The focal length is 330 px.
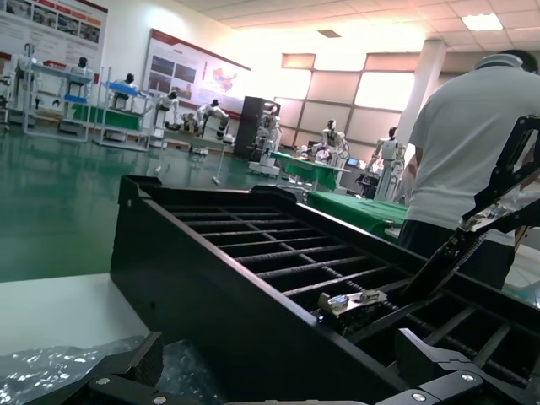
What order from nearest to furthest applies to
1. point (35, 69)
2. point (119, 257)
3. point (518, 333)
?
1. point (518, 333)
2. point (119, 257)
3. point (35, 69)

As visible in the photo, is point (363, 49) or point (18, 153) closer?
point (18, 153)

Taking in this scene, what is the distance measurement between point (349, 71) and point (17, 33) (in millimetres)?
6449

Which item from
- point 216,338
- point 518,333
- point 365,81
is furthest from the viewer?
point 365,81

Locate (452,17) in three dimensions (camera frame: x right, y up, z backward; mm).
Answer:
(3001, 2983, -5315)

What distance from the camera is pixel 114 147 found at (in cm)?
613.0

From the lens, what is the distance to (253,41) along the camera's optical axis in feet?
27.035

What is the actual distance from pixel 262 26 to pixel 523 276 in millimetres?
7542

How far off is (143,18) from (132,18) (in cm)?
23.8

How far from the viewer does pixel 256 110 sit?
755.8cm

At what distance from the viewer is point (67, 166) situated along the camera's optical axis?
4.127 m

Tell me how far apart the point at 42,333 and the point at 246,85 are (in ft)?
28.062

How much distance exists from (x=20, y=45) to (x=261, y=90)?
5.029m

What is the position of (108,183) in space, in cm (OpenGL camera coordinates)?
(-185.9, 20.4, -384.3)

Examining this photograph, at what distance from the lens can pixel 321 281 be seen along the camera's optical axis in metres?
0.399

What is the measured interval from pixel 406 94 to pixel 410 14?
5.621ft

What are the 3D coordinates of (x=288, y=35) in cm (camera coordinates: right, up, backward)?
(47.0, 382.1, -762.1)

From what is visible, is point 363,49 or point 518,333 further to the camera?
point 363,49

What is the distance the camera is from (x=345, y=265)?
447mm

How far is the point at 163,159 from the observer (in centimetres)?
599.1

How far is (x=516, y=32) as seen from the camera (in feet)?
17.552

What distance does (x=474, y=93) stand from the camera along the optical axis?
1145 mm

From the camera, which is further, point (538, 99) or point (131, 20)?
point (131, 20)
